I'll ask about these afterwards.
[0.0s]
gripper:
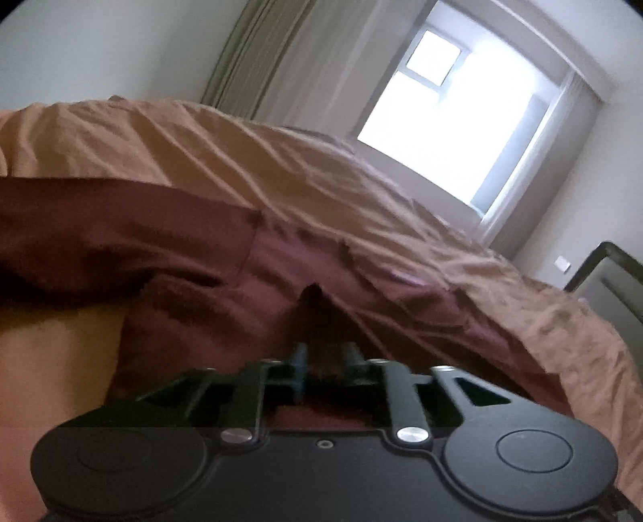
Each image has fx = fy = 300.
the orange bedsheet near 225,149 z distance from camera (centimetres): 38
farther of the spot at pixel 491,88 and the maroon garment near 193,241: spot at pixel 491,88
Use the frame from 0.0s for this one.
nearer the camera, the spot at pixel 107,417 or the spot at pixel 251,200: spot at pixel 107,417
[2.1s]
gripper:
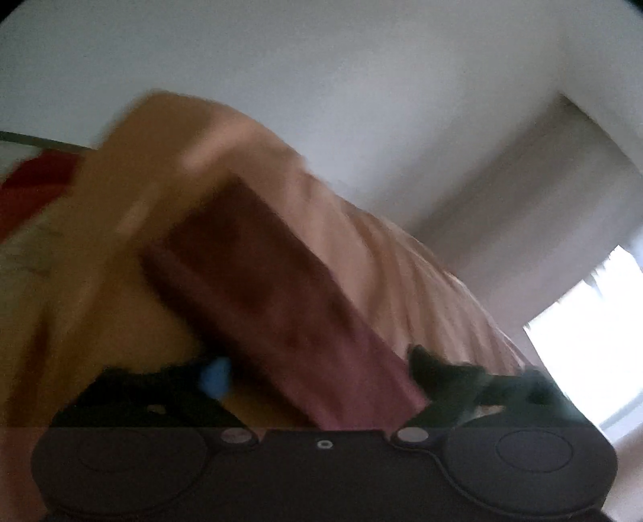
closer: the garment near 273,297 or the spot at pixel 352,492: spot at pixel 352,492
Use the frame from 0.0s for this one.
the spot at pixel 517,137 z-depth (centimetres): 246
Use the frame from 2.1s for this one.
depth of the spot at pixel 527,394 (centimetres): 7
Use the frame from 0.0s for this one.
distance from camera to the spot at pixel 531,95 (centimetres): 224
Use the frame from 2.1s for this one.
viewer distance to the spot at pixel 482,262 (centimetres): 236
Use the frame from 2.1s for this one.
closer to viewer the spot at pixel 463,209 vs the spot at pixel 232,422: spot at pixel 232,422
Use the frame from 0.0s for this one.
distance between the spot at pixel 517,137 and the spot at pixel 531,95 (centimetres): 57
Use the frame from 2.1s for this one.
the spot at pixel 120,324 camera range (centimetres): 10
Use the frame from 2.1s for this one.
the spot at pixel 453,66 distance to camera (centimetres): 132
